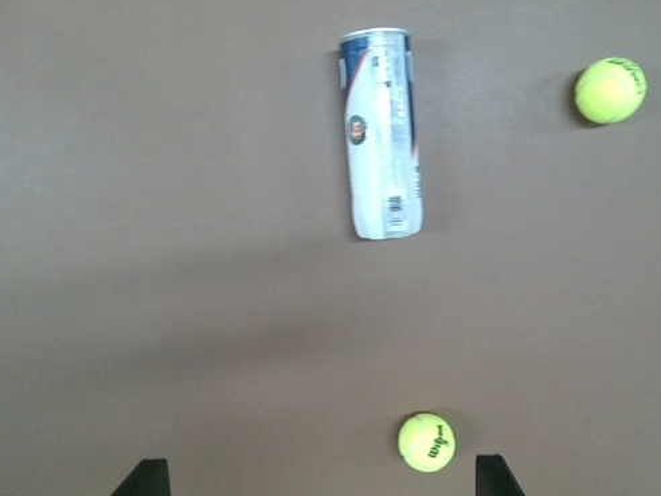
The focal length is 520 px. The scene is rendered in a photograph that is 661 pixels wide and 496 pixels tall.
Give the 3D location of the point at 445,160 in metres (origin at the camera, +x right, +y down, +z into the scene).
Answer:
(0.133, -0.100, 0.600)

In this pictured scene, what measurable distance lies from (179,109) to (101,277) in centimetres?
22.4

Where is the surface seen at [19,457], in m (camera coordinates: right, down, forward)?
(-0.412, 0.279, 0.692)

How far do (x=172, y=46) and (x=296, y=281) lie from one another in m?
0.297

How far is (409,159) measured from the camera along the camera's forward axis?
1.775 feet

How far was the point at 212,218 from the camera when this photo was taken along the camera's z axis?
2.047 ft

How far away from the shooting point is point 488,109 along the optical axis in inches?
23.13

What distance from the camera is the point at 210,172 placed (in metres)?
0.615

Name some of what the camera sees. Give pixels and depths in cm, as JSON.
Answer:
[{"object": "tennis can", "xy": [380, 133], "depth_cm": 53.3}]

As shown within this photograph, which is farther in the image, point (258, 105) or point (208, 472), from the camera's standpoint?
point (208, 472)

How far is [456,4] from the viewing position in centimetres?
57.1

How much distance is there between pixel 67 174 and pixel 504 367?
57.5 centimetres

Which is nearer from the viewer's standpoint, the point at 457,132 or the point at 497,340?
the point at 457,132

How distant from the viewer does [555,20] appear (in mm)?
567

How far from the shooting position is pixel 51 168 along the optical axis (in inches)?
24.53

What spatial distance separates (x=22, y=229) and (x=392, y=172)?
0.447 meters

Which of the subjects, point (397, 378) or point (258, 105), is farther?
point (397, 378)

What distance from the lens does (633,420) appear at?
2.102ft
